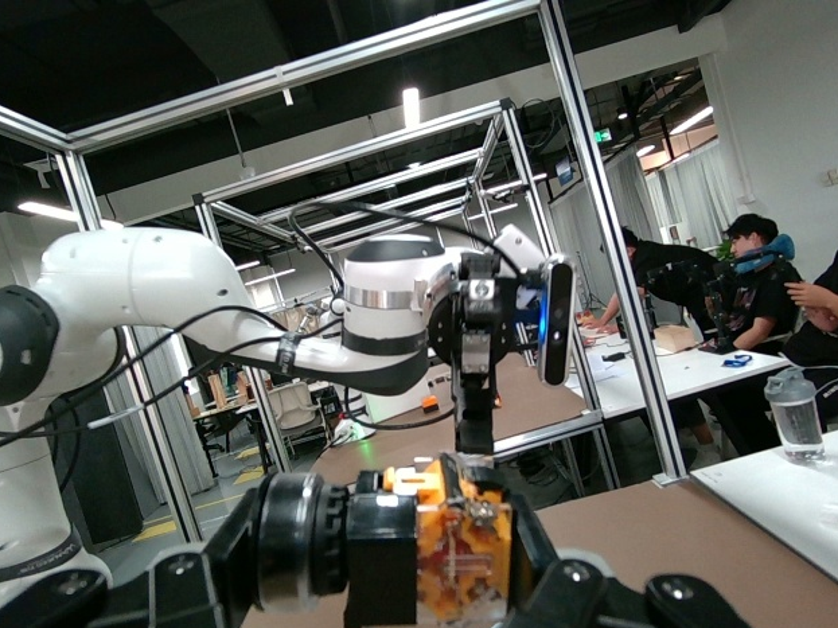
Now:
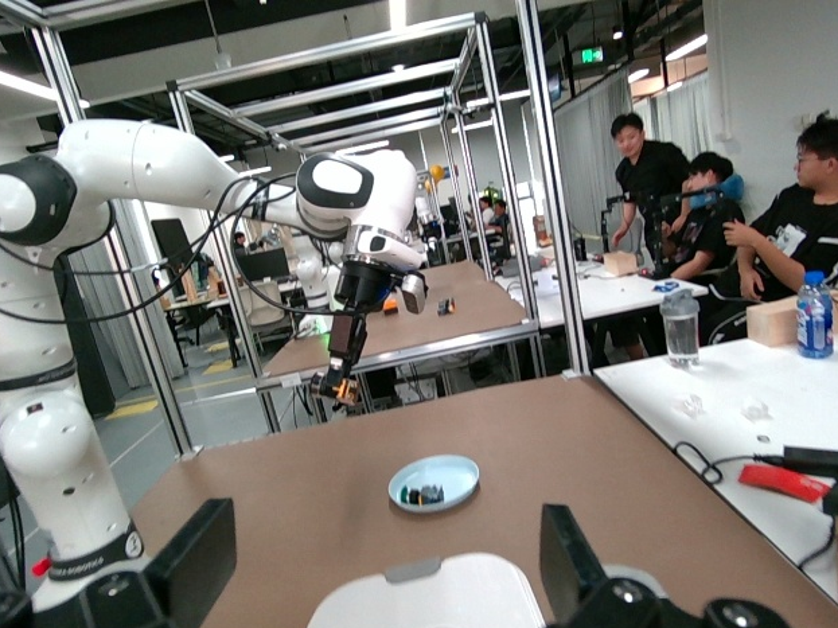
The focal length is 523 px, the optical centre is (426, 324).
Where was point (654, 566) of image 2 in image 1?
out of view
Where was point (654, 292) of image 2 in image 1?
[725, 368]
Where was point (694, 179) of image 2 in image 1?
[738, 243]
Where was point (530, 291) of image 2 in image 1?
[588, 378]
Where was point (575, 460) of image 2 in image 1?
hidden
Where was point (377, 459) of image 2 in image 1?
hidden
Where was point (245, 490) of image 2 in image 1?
out of view
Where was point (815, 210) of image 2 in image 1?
out of view
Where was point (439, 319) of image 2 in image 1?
hidden
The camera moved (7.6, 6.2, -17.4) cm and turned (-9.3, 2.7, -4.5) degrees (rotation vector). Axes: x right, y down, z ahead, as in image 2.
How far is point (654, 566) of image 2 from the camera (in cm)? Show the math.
Same point in image 1: out of view, so can't triangulate
Depth by eye ≈ 72.5 cm
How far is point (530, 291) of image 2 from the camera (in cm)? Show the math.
Same point in image 1: (588, 378)
Lens distortion: small
Corrected for the turn = (588, 378) rotated by (9.3, -2.7, 4.5) degrees = (559, 304)
Parallax in x = 559 - 530 = 29 px
Pixels from centre = 559 - 426 = 133 px
Depth = (focal length × move right - pixels from centre × move ahead) / parallax = (523 × 7.6 - 133 × (-17.4)) / 29 = (3974.8 - (-2314.2)) / 29 = 6289 / 29 = 216.9 cm
